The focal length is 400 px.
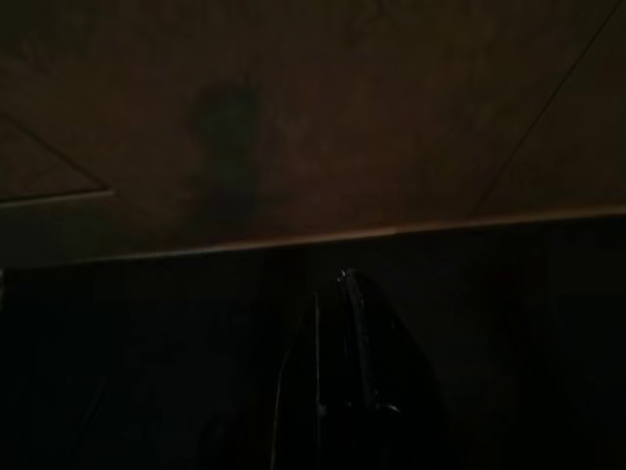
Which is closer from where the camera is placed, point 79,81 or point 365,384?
point 365,384

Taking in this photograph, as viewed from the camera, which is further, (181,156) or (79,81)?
(181,156)

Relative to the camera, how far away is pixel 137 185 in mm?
501

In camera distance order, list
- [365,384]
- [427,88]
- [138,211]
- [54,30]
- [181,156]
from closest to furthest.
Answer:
[365,384]
[54,30]
[427,88]
[181,156]
[138,211]

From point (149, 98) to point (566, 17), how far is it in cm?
34.0

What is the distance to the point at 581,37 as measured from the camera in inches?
12.25

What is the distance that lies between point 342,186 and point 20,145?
369mm

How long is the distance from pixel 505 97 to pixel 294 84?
20.3cm

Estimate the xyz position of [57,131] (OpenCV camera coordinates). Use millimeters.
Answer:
(-250, -95, 384)

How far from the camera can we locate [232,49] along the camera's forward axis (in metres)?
0.298

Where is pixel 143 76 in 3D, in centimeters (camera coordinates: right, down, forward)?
(-13.8, -12.3, 32.0)

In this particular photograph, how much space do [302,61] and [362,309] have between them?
10.92 inches

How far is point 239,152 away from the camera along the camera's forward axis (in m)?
0.440

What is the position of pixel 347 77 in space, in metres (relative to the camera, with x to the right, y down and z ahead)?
(0.031, -0.129, 0.336)

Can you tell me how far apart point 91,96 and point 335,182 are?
29.4 centimetres

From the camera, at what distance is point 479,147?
459mm

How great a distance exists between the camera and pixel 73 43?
28.4 centimetres

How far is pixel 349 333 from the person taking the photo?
0.257ft

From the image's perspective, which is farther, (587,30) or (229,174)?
(229,174)

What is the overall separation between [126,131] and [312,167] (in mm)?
208

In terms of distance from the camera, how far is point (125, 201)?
540mm

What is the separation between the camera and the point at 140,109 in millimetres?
359

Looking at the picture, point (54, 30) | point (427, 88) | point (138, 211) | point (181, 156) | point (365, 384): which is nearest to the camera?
point (365, 384)
